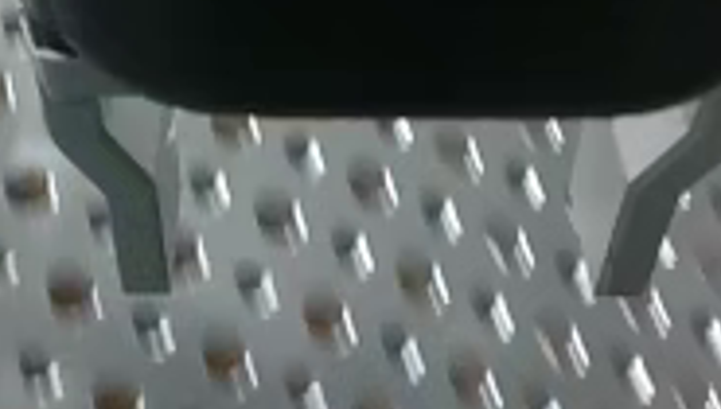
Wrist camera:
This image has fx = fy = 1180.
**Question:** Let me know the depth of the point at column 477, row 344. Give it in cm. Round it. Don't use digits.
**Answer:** twenty-two centimetres

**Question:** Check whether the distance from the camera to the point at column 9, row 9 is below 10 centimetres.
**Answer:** no

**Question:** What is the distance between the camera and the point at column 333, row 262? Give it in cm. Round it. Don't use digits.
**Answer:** twenty-two centimetres

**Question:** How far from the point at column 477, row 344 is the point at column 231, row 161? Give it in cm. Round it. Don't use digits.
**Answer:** six centimetres

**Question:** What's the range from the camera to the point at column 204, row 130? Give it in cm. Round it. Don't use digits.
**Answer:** twenty-two centimetres

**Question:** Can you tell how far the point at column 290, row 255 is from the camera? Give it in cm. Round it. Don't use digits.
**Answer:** twenty-one centimetres

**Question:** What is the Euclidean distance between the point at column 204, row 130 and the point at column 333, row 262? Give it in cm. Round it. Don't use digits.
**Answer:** three centimetres

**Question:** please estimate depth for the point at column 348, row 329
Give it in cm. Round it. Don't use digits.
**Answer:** twenty-one centimetres

